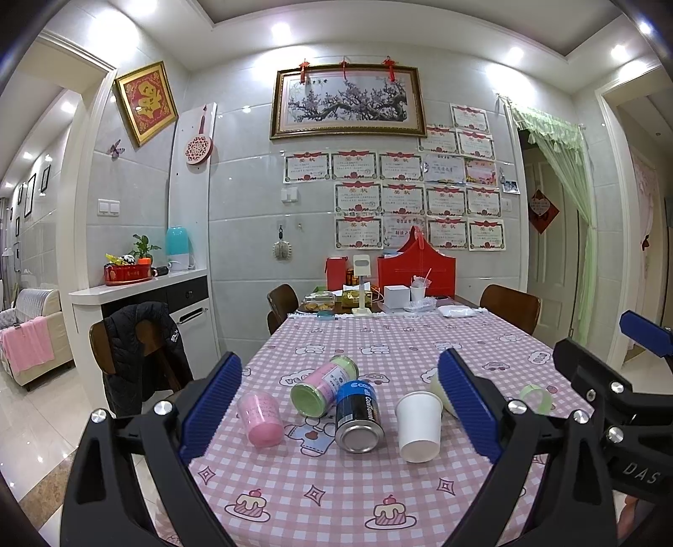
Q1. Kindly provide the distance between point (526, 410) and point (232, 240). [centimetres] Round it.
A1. 169 cm

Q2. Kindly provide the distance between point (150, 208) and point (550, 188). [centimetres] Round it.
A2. 327 cm

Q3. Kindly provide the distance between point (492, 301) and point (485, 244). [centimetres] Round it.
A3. 51 cm

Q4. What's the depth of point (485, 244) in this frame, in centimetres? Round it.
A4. 146 cm

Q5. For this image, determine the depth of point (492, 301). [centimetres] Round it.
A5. 112 cm

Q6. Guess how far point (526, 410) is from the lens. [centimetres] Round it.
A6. 6 cm

